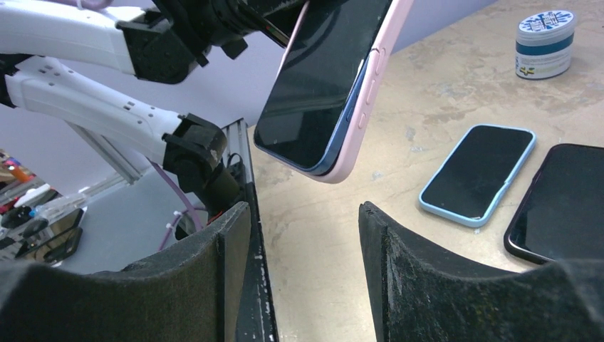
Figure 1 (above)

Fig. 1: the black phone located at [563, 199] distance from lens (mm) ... 287
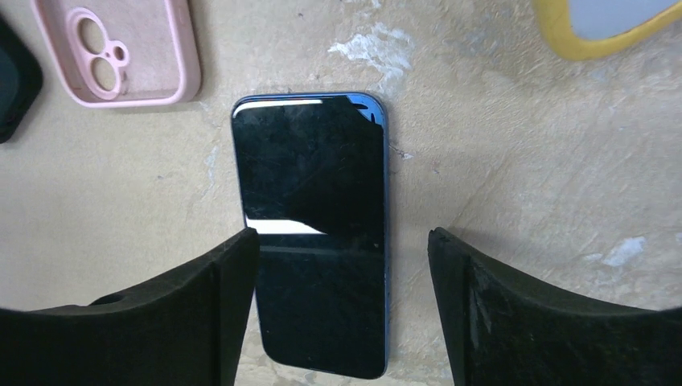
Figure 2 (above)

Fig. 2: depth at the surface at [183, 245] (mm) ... 203
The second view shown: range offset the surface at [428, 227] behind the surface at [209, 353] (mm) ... 61
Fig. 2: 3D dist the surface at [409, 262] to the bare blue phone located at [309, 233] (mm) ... 49
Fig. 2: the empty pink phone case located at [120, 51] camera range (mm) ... 167
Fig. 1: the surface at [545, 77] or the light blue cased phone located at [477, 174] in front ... light blue cased phone located at [477, 174]
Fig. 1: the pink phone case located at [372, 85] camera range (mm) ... 142
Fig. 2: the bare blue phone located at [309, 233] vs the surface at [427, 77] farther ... bare blue phone located at [309, 233]
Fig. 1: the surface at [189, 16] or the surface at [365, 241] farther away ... surface at [189, 16]
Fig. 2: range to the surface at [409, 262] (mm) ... 165
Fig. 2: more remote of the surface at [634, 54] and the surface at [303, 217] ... surface at [303, 217]
